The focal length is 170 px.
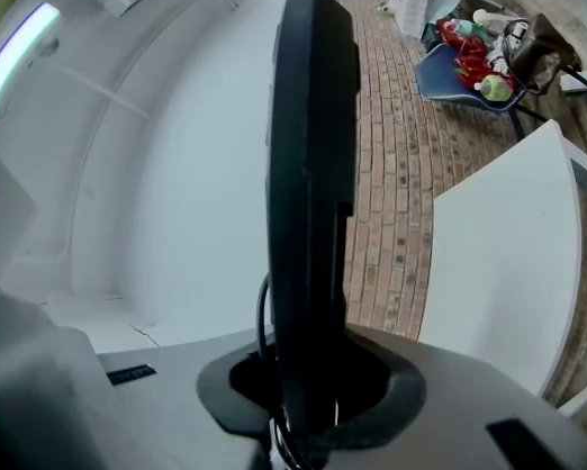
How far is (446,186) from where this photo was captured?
0.549 m

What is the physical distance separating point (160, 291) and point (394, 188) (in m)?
1.128

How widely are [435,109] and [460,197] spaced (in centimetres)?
66.2

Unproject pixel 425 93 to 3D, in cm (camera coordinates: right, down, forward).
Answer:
(71.2, -80.0, 62.0)

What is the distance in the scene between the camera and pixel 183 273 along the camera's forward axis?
0.647 metres

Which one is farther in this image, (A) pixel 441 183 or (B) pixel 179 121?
(B) pixel 179 121

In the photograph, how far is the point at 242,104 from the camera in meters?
0.696

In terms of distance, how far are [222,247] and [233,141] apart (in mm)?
449

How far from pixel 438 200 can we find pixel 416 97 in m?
0.673

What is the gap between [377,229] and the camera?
60.8 centimetres

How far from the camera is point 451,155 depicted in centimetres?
55.7

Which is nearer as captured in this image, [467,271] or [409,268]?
[467,271]

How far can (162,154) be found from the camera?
0.796m

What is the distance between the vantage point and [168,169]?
0.759m

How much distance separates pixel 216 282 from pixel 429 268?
31.82 inches

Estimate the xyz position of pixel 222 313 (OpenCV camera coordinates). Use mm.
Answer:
(-266, 284, 579)

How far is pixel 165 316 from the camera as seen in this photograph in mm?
656

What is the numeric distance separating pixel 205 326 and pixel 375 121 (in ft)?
3.831

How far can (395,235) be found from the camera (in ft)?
1.922

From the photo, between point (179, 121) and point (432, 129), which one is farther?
point (179, 121)

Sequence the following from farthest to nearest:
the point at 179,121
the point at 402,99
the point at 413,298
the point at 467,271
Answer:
the point at 179,121
the point at 402,99
the point at 413,298
the point at 467,271

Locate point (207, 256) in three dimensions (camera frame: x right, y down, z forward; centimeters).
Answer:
(-33.0, 8.3, 62.4)

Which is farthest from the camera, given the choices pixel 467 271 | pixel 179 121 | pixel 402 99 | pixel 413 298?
pixel 179 121
